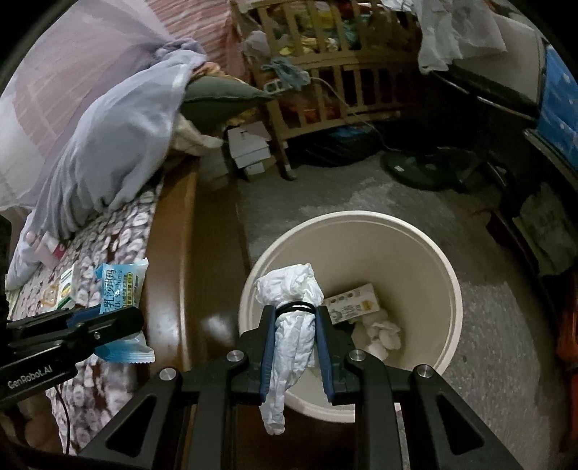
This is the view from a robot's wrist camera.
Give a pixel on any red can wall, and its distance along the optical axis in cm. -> I don't see the red can wall anywhere in the frame.
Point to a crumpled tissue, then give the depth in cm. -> (292, 318), 11 cm
